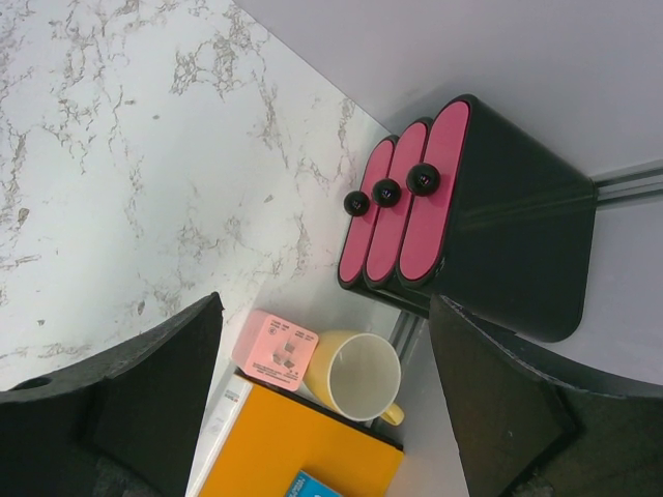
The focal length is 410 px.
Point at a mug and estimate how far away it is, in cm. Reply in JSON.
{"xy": [353, 373], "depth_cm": 42.6}
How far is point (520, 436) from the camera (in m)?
0.08
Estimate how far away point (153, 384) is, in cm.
9.2
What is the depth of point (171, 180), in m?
0.41
